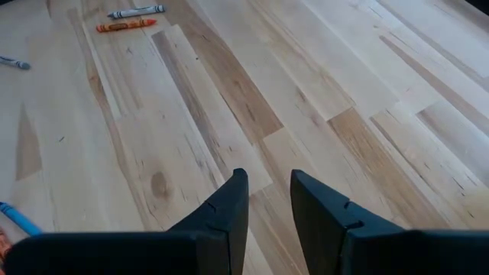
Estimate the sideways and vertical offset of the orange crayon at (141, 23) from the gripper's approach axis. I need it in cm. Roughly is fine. 17 centimeters left and 9 centimeters up
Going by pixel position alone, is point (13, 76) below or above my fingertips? Above
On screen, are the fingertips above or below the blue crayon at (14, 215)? Above
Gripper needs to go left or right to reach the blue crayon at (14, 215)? Left
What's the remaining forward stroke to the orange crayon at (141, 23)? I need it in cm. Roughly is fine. 31 centimeters
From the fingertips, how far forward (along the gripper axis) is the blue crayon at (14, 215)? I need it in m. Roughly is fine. 0.12 meters
